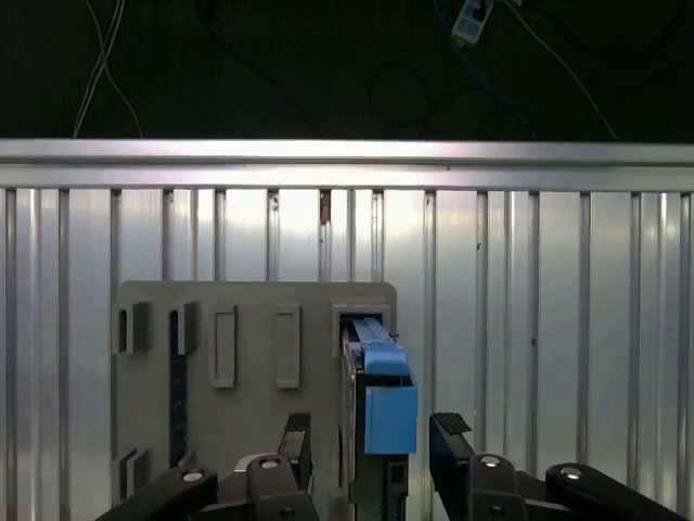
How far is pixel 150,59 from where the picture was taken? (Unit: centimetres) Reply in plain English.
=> 116.0 centimetres from the camera.
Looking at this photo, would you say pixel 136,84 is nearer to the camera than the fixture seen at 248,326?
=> no
